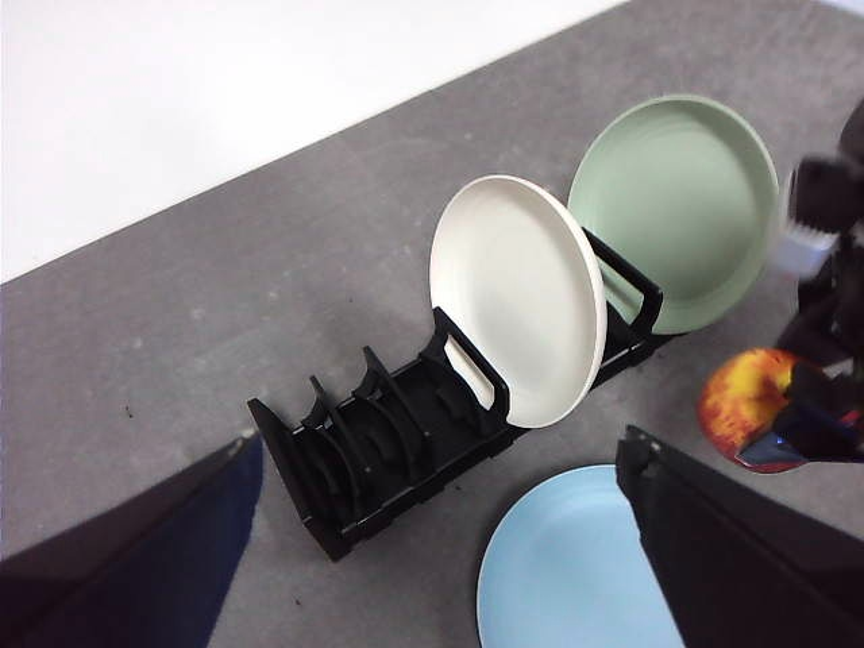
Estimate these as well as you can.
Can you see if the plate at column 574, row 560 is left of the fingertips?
no
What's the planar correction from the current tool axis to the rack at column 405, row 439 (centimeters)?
left: 3.0 cm, down: 19.5 cm
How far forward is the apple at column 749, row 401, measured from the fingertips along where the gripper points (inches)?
8.0 in
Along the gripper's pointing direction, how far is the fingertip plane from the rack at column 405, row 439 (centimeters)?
32.7 cm
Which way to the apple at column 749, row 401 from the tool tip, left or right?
right
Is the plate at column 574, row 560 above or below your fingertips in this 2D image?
below
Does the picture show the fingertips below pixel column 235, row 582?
no
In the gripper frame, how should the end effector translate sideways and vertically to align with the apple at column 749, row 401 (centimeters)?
right: 17.8 cm, down: 9.5 cm
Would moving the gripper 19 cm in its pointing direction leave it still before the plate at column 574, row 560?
yes
